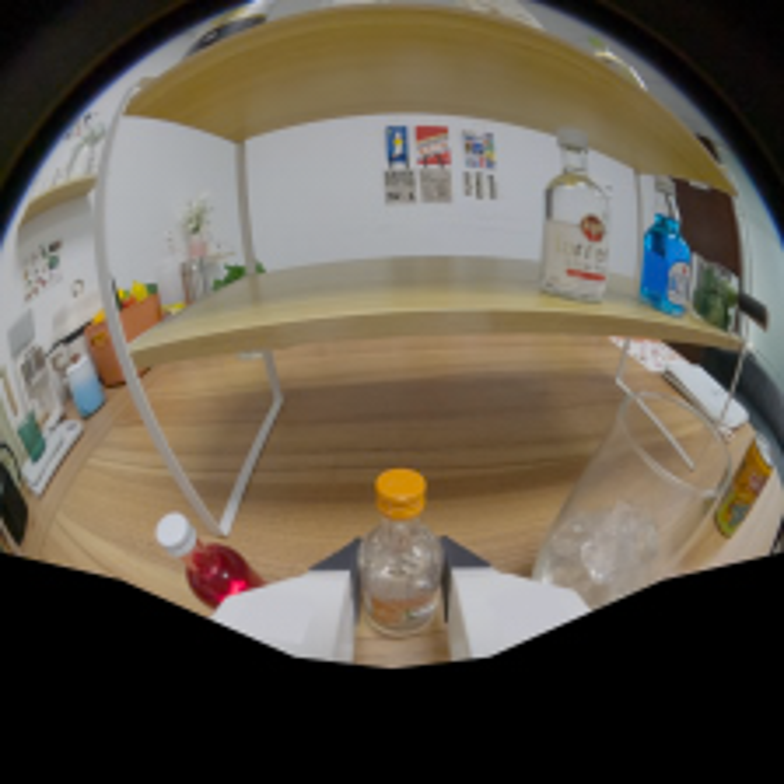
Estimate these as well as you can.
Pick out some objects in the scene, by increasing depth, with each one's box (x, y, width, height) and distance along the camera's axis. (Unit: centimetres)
1. ice cube: [581, 500, 77, 84]; 7.2 cm
2. red bottle white cap: [158, 514, 38, 42]; 9.3 cm
3. ice cube: [550, 514, 42, 42]; 9.9 cm
4. clear glass liquor bottle: [539, 130, 70, 171]; 11.0 cm

